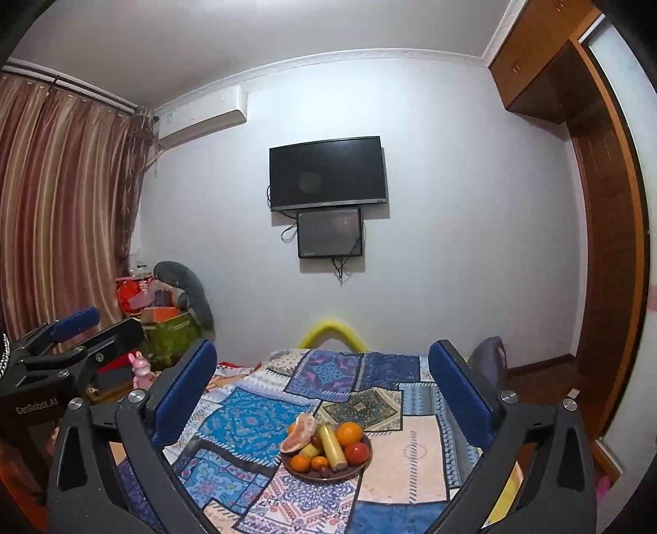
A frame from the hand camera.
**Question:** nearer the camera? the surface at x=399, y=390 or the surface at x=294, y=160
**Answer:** the surface at x=399, y=390

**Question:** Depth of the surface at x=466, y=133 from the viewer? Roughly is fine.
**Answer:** 133cm

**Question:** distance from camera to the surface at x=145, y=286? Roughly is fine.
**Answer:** 160cm

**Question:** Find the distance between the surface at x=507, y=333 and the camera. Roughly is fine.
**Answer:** 141cm

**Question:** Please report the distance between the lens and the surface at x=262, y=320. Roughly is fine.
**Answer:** 172cm

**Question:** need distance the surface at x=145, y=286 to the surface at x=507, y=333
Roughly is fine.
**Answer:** 268cm

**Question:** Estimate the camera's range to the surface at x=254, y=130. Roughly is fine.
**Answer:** 161cm

